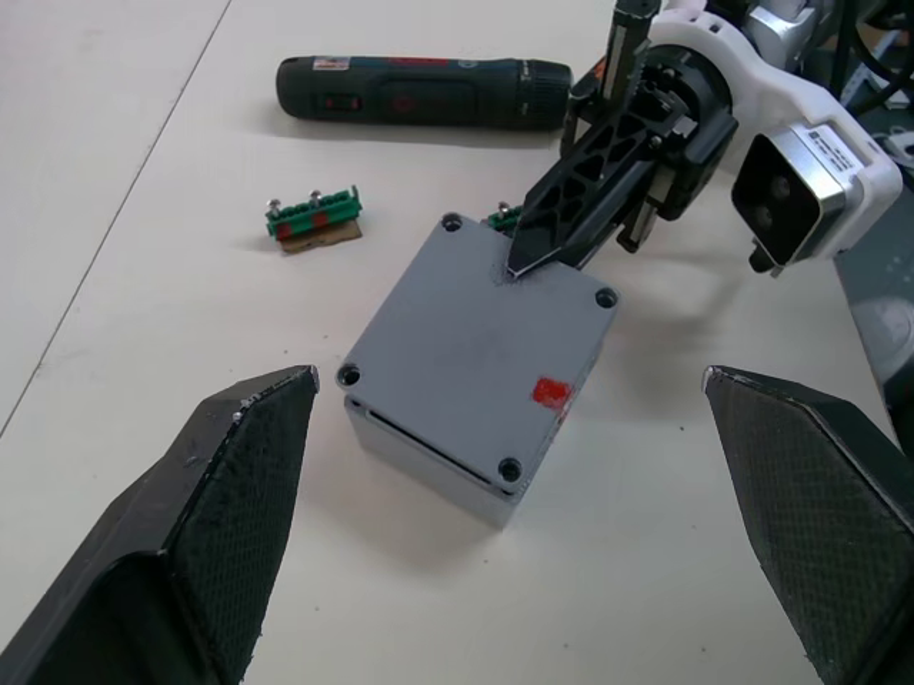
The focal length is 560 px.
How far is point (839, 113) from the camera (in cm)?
19.0
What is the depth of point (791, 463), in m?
0.08
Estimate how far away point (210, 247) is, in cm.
29.1
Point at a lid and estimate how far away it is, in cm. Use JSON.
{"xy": [471, 334], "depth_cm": 18.7}
